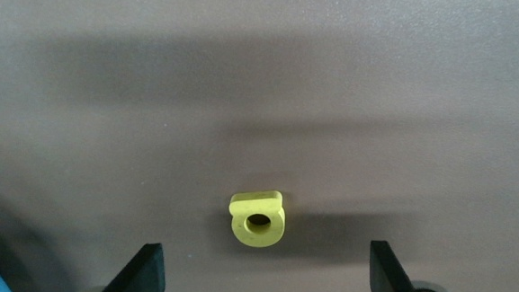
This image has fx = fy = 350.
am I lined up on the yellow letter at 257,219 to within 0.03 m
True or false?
True
